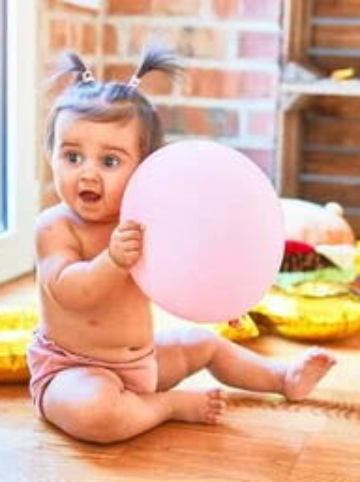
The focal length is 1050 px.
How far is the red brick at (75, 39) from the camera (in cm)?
250.0
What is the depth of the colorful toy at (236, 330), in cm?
184.1
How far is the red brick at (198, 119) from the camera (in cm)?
271.7
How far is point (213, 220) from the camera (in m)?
1.235
